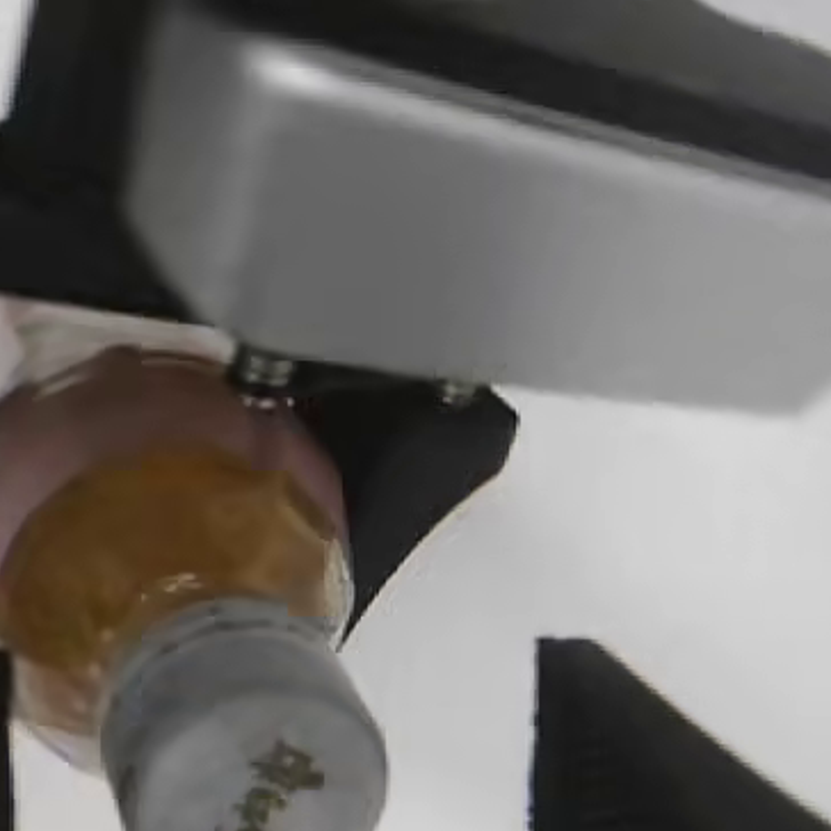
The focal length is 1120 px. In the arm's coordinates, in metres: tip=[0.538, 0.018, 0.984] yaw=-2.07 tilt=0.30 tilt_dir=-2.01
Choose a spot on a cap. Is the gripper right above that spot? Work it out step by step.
Cap: at (245, 784)
Where the gripper would land: (282, 736)
Offset right in the picture ~ -0.004 m
Offset up in the picture ~ -0.002 m
Picture right, in the arm's axes = (cos(yaw), sin(yaw)) = (cos(-2.07), sin(-2.07)) = (-0.479, -0.878)
Picture up, in the arm's axes = (-sin(yaw), cos(yaw)) = (0.878, -0.479)
Move = offset right * picture right + offset up * picture up = -0.004 * (-0.479, -0.878) + (-0.002) * (0.878, -0.479) = (0.000, 0.004) m
Target = tip + move = (0.538, 0.018) + (0.000, 0.004) = (0.538, 0.022) m
Length of the move = sqrt(0.000**2 + 0.004**2) = 0.004 m
Lined up (within 0.02 m)? 0.004 < 0.02, so yes
